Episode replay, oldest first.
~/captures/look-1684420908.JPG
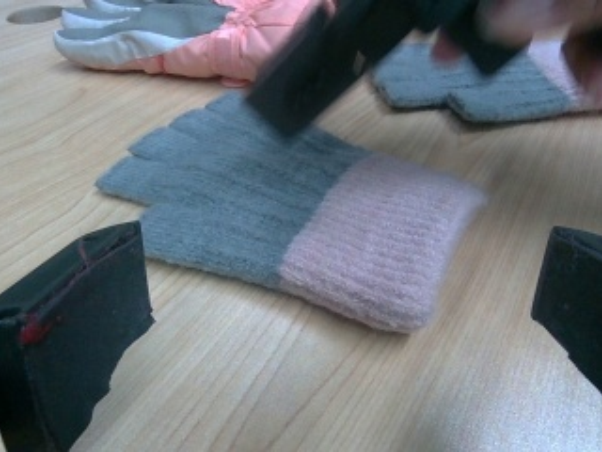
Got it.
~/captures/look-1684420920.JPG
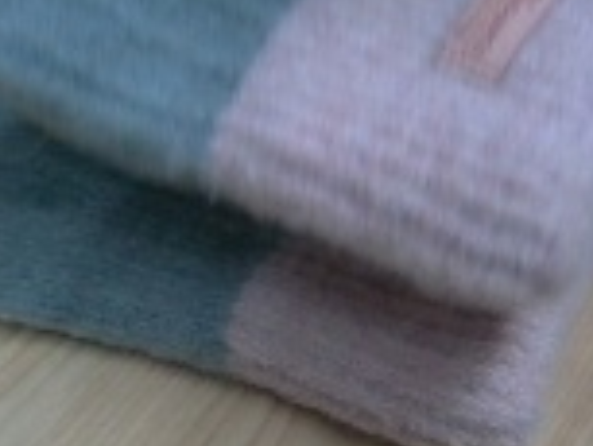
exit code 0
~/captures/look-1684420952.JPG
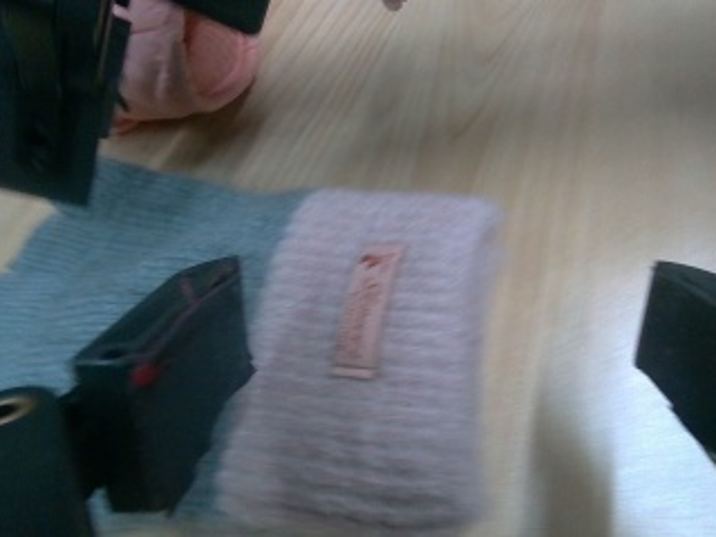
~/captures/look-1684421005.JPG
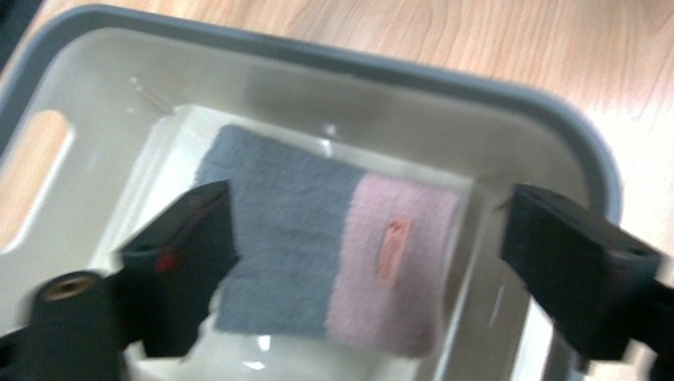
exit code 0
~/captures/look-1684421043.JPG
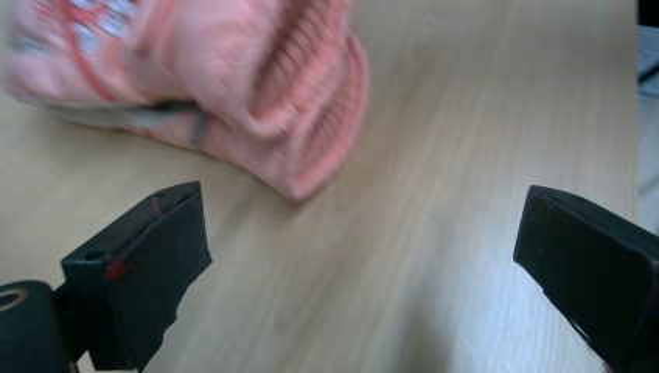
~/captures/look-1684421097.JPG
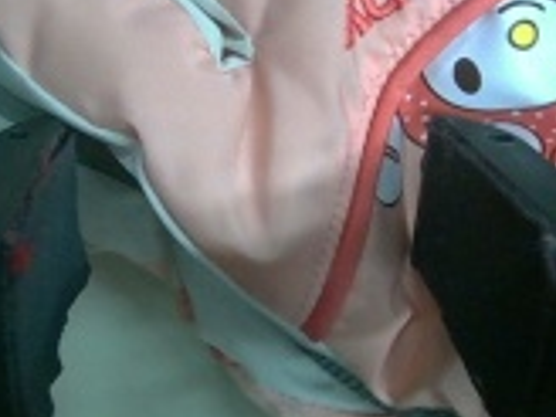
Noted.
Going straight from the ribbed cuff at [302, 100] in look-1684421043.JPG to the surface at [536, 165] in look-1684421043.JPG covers 12.3 cm.
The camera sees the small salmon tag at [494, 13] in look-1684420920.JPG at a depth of 13.3 cm.
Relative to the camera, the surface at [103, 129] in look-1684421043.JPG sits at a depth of 20.7 cm.
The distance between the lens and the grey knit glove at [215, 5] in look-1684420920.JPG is 13.0 cm.
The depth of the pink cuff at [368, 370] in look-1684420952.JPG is 12.1 cm.
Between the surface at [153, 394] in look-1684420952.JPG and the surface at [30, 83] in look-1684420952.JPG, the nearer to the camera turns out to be the surface at [153, 394] in look-1684420952.JPG.
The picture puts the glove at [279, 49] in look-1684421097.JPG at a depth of 10.0 cm.
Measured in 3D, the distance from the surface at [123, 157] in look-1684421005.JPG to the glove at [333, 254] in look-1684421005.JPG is 16.7 cm.
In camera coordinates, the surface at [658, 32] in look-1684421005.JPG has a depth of 20.0 cm.
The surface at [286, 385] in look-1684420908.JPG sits 12.6 cm from the camera.
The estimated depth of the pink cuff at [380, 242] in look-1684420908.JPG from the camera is 14.3 cm.
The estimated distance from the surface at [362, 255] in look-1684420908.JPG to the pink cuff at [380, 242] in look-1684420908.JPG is 0.9 cm.
